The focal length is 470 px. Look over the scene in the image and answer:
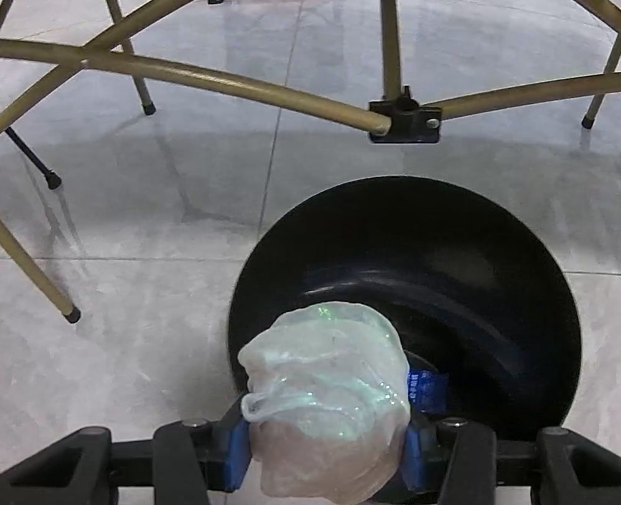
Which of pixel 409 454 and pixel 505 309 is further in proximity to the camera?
pixel 505 309

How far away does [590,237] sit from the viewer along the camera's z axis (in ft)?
2.01

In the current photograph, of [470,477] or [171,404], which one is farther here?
[171,404]

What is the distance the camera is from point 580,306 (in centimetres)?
55.1

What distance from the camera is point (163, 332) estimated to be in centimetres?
56.9

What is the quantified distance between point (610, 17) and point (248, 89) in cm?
22.1

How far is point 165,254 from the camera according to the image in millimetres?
636

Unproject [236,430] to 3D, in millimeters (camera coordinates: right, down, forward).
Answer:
(-18, 43, 106)

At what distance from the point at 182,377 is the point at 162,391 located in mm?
31

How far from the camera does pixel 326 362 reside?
124mm

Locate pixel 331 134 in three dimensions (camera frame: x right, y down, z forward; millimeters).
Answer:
(33, -193, 747)

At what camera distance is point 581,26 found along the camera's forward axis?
0.98m

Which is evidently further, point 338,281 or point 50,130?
point 50,130

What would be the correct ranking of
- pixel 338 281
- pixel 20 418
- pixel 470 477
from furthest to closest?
pixel 20 418
pixel 338 281
pixel 470 477

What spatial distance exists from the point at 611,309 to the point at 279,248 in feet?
1.65

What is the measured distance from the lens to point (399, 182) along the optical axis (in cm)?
32.2

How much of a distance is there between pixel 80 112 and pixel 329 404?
0.94 m

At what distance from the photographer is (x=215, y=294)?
0.59 meters

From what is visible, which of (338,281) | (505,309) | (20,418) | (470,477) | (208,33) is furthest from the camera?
(208,33)

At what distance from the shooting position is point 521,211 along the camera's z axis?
2.108ft

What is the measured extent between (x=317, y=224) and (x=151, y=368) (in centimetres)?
33.8

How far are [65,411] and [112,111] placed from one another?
1.925 ft

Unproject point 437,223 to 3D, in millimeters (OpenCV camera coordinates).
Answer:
(95, -23, 340)
